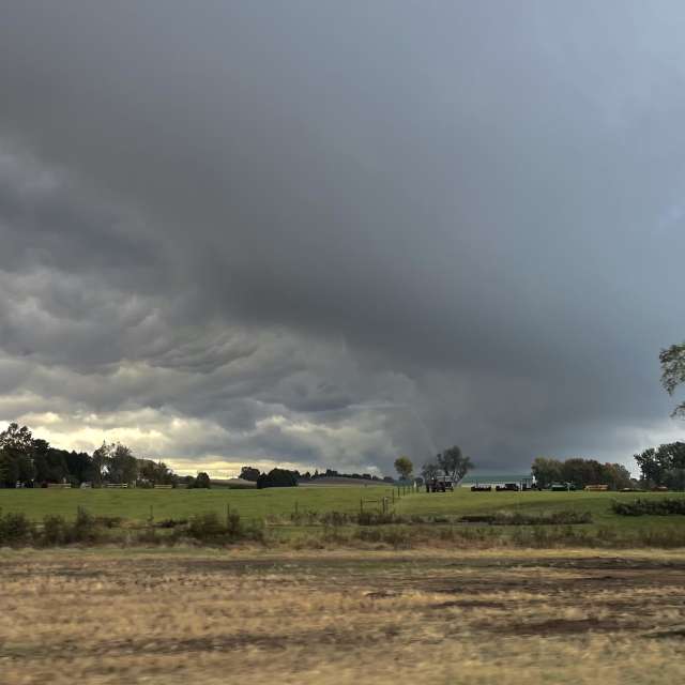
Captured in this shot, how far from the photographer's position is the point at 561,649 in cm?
1387

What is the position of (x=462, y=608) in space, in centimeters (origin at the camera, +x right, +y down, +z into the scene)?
(305, 673, 1848)

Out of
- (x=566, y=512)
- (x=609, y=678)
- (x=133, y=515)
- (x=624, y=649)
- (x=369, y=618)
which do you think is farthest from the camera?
(x=133, y=515)

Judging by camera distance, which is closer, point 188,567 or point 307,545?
point 188,567

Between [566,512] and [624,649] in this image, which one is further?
[566,512]

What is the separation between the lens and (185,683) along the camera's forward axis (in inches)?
440

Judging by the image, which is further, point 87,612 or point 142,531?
point 142,531

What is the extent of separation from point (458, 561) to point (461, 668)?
19.9 m

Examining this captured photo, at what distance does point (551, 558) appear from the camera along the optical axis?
33.2m

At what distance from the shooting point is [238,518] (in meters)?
43.2

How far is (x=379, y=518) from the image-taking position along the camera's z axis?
186 ft

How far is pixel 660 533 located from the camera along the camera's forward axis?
42031mm

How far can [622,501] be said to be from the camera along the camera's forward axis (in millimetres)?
71562

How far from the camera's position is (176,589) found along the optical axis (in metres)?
22.1

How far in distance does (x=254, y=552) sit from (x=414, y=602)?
19334 mm

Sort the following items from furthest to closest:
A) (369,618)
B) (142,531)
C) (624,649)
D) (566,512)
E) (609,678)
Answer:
(566,512), (142,531), (369,618), (624,649), (609,678)

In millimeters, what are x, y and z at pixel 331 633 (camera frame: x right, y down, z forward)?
(-235, 6071, 15258)

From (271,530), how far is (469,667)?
3889cm

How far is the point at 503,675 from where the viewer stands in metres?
11.8

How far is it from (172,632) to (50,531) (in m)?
30.4

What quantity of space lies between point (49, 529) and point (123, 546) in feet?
18.3

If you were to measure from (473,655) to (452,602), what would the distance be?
6.44 metres

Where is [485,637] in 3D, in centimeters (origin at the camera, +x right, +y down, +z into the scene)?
(292, 603, 1494)
